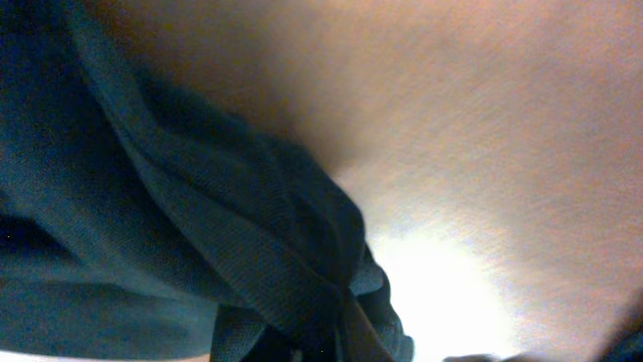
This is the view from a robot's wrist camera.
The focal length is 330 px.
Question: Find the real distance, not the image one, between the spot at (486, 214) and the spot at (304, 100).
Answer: Approx. 134mm

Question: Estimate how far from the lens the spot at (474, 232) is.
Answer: Approx. 207mm

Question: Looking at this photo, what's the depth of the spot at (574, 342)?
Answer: Approx. 218mm

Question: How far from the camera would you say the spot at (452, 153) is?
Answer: Approx. 199mm

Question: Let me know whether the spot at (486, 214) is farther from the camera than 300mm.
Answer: No

